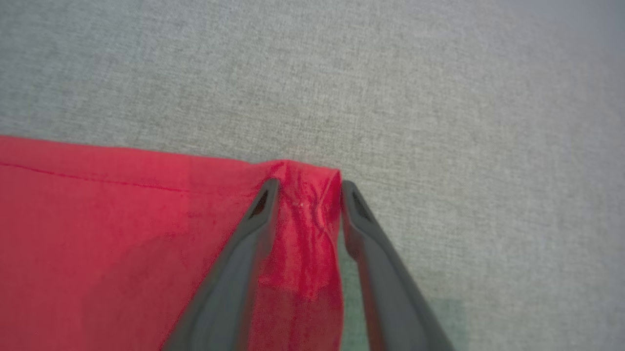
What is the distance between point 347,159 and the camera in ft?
0.344

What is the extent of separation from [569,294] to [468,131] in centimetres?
10.0

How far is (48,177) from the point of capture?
3.46 inches

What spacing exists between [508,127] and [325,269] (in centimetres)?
12.1

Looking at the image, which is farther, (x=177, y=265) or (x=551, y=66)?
(x=551, y=66)

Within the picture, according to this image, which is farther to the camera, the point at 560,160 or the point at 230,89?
the point at 560,160

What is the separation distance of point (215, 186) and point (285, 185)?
0.093 ft

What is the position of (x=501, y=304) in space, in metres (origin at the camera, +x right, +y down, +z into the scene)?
(0.088, 0.062, 0.107)

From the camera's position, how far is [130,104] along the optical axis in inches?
3.69

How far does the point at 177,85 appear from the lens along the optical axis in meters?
0.099

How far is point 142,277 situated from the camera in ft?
0.285

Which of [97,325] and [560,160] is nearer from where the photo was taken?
[97,325]

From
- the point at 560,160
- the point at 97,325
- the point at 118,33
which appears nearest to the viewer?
the point at 97,325

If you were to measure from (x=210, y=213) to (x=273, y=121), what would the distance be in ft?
0.151

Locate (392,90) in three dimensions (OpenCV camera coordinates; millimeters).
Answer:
(39, -40, 116)

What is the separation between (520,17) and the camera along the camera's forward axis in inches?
5.91

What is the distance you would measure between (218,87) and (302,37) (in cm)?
4.7

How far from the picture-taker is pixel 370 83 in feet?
0.377

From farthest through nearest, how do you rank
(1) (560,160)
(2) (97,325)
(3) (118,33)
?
1. (1) (560,160)
2. (3) (118,33)
3. (2) (97,325)

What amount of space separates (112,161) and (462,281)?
15.6 centimetres

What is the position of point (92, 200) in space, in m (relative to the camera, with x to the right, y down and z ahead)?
(-0.084, 0.011, 0.089)

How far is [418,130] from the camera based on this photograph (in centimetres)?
11.4

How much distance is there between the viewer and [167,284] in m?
0.088
